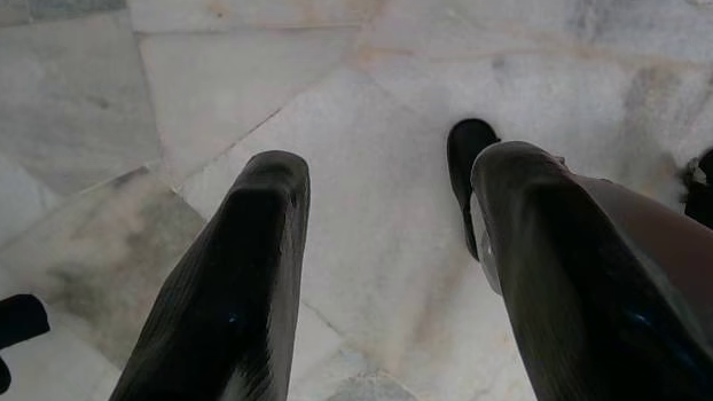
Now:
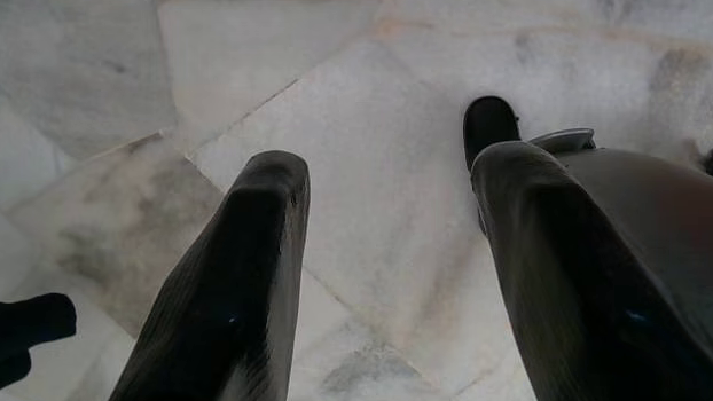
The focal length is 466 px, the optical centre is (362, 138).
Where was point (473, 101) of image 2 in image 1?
[455, 124]
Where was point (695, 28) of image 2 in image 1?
[664, 45]
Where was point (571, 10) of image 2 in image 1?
[545, 33]
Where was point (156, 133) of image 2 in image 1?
[142, 167]
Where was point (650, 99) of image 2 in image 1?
[626, 115]
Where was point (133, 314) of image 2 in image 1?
[125, 350]
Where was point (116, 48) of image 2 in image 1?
[99, 84]
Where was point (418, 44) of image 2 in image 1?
[399, 70]
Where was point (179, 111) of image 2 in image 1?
[164, 144]
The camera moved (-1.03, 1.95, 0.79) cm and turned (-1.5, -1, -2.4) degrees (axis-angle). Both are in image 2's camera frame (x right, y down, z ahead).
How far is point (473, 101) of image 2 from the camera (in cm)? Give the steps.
Match in image 1: (455, 124)
Lens distortion: small
Without the rotation = (455, 124) rotated by (1.5, 1, 2.4) degrees = (464, 116)
Disparity in y = 116 - 101 = 15 px
Pixels from centre = 116 - 138 = -22 px
Depth = (focal length * move down - pixels from centre * move ahead) / disparity = (466 * 1.95 - (-22) * 0.79) / 15 = (908.7 - (-17.38)) / 15 = 926.08 / 15 = 61.7 cm
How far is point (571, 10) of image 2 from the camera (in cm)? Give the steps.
Match in image 1: (545, 33)
Lens distortion: small
Without the rotation = (545, 33) rotated by (1.5, 1, 2.4) degrees = (560, 27)
Disparity in y = 27 - 10 = 17 px
Pixels from centre = 27 - 138 = -111 px
Depth = (focal length * move down - pixels from centre * move ahead) / disparity = (466 * 1.95 - (-111) * 0.79) / 17 = (908.7 - (-87.69)) / 17 = 996.39 / 17 = 58.6 cm
